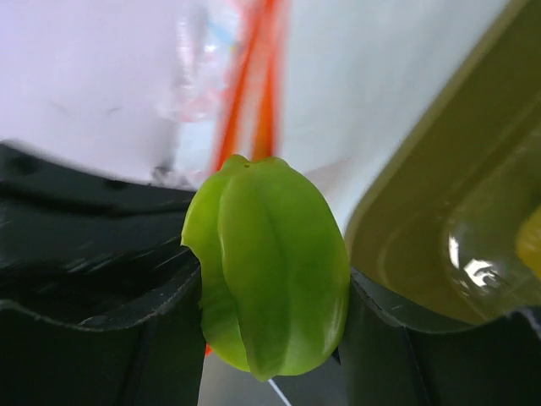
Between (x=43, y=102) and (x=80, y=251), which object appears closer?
(x=80, y=251)

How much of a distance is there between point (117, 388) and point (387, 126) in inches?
14.79

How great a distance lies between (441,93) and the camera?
0.183m

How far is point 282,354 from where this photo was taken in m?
0.116

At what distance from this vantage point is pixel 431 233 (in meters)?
0.298

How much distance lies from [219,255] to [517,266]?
0.282 m

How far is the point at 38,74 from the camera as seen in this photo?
54.4 centimetres

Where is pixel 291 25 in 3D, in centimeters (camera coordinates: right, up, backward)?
(1.4, 26.7, -46.6)

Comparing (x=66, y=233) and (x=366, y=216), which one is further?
(x=366, y=216)

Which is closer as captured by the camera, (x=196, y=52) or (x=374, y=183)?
(x=374, y=183)

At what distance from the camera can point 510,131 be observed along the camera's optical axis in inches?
9.87

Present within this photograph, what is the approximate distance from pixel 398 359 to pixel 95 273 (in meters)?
0.119

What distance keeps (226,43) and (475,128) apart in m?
0.468

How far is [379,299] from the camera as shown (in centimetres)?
9.7

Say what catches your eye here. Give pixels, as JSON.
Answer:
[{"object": "clear bag", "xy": [196, 80]}]

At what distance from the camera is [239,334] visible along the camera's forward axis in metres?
0.115

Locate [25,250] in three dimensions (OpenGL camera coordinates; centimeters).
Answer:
(-8.4, -1.3, -10.5)

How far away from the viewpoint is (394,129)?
1.222 ft
